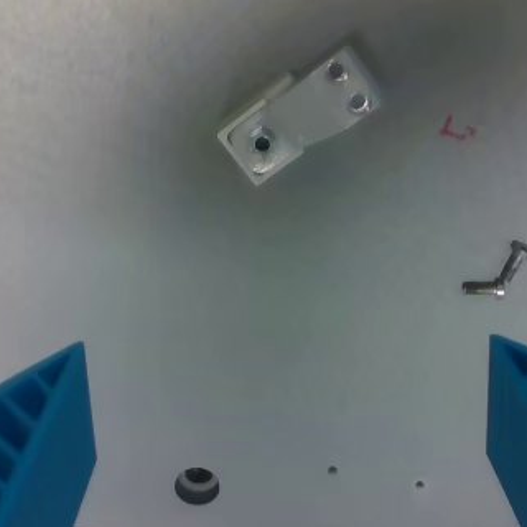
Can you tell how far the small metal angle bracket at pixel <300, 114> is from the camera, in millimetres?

285

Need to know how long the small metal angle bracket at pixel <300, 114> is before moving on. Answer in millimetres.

47

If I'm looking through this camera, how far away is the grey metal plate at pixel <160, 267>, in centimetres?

32.0

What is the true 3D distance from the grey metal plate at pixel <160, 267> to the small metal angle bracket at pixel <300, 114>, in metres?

0.070

